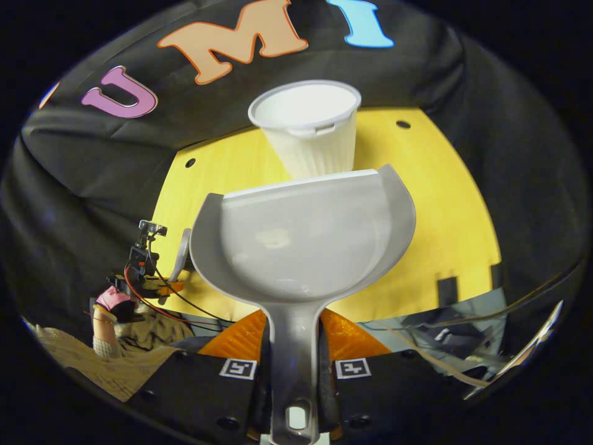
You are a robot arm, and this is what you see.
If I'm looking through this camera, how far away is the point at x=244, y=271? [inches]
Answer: Maybe 6.7 in.
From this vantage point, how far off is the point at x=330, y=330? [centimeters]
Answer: Close to 10.0 cm.
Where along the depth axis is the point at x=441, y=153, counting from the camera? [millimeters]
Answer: It's about 436 mm away.
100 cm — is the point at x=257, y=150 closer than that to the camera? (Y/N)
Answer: Y
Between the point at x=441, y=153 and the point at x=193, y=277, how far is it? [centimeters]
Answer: roughly 83.0 cm
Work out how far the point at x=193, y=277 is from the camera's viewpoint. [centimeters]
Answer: Roughly 48.3 cm.
